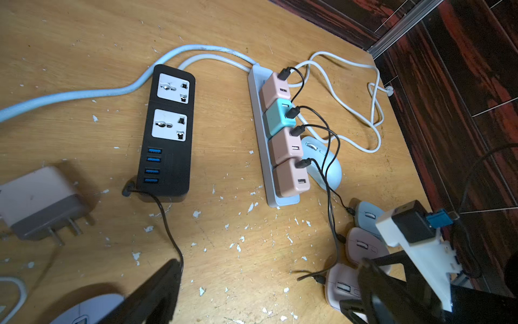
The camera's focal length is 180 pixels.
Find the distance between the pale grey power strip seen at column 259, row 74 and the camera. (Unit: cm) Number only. 31.1
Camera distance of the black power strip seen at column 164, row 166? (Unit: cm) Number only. 19.4
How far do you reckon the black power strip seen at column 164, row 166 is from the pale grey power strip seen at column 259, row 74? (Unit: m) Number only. 0.211
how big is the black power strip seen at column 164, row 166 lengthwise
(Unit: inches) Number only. 6.1
